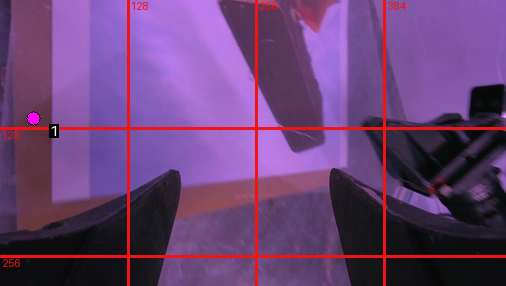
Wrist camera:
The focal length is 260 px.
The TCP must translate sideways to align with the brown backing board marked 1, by 0.11 m left.
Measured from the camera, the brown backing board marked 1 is 0.13 m away.
